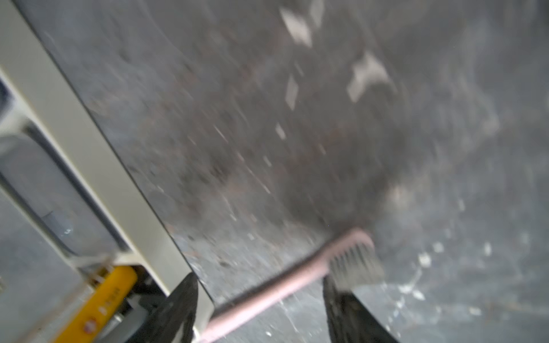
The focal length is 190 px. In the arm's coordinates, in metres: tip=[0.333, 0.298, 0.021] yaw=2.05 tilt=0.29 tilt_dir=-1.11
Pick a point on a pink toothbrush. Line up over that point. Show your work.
Pink toothbrush: at (285, 285)
Going straight down, the gripper lands at: (271, 263)
Offset right in the picture ≈ 0.009 m
Offset up in the picture ≈ -0.014 m
Picture right, in the arm's axes = (cos(yaw), sin(yaw)) = (cos(2.05), sin(2.05)) = (-0.461, 0.887)
Picture up, in the arm's axes = (-sin(yaw), cos(yaw)) = (-0.887, -0.461)
Move = offset right × picture right + offset up × picture up = 0.009 × (-0.461, 0.887) + (-0.014) × (-0.887, -0.461) = (0.008, 0.014) m
Goal = tip + move = (0.333, 0.298) + (0.008, 0.014) = (0.341, 0.312) m
Distance to move = √(0.008² + 0.014²) = 0.016 m
Lined up before moving (within 0.02 m)? 0.016 < 0.02, so yes
